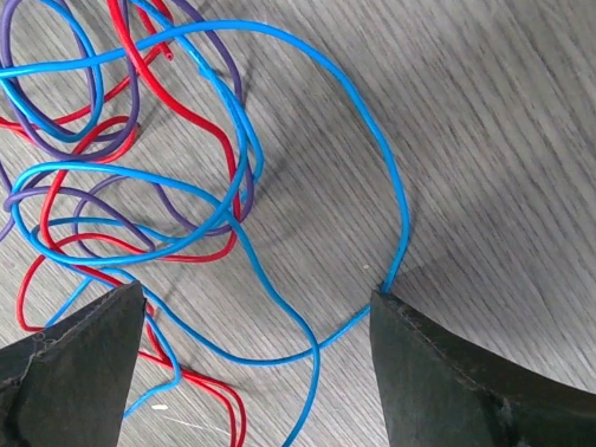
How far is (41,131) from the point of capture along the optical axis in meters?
0.165

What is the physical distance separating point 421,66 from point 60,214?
131 mm

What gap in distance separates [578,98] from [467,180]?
1.13 inches

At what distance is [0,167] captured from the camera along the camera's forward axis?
174mm

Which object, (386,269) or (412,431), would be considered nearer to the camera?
(412,431)

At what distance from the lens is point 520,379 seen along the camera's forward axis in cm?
8.4

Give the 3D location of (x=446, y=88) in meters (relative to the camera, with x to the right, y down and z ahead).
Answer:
(0.034, -0.031, 0.120)

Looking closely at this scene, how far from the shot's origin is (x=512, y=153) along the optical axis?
4.82 inches

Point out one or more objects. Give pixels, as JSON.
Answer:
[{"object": "blue strand", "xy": [406, 199]}]

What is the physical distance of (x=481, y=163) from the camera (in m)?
0.126

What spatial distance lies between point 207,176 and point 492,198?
7.8 cm

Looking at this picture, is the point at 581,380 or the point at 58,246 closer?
the point at 581,380

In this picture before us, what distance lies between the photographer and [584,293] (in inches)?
5.25

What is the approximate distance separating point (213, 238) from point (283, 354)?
4.9 cm

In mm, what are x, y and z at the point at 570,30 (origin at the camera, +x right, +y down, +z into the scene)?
(55, -39, 108)

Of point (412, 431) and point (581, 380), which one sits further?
point (581, 380)

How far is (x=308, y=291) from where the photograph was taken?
0.160 m

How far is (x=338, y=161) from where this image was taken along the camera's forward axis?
0.448ft
